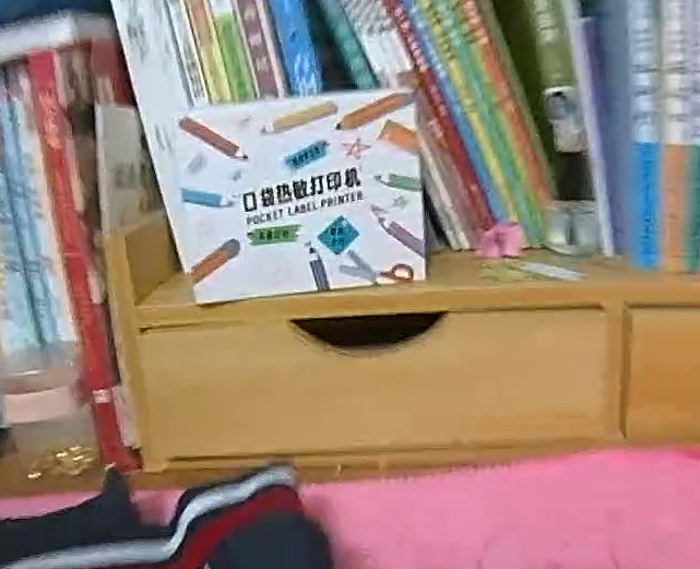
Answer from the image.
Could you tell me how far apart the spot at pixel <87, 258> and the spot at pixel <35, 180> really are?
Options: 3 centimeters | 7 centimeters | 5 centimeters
7 centimeters
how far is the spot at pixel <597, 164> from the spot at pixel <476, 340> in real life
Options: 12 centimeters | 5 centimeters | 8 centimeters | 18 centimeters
12 centimeters
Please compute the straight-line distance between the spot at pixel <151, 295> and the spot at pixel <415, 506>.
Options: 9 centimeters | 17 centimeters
17 centimeters
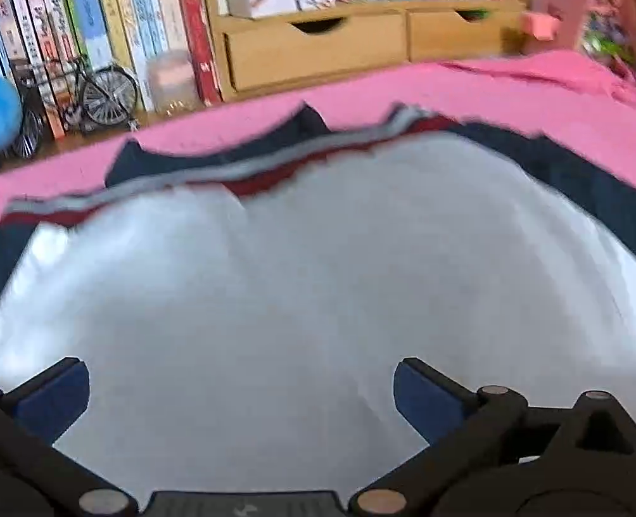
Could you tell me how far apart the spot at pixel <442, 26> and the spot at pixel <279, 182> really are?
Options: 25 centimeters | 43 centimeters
43 centimeters
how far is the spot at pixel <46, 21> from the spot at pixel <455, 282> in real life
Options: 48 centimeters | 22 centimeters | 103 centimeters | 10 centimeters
48 centimeters
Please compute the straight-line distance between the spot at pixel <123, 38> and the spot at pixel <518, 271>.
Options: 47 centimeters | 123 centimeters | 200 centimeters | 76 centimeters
47 centimeters
